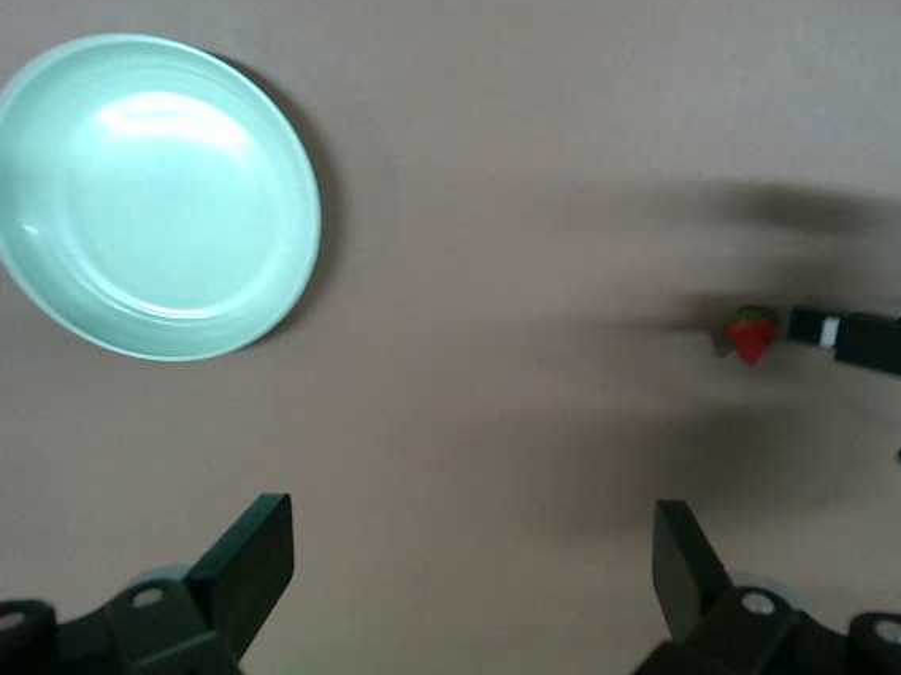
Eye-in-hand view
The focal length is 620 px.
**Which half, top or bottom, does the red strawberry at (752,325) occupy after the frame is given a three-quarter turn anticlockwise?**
Bottom

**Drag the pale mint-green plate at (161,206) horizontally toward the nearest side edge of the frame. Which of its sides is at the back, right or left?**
Right

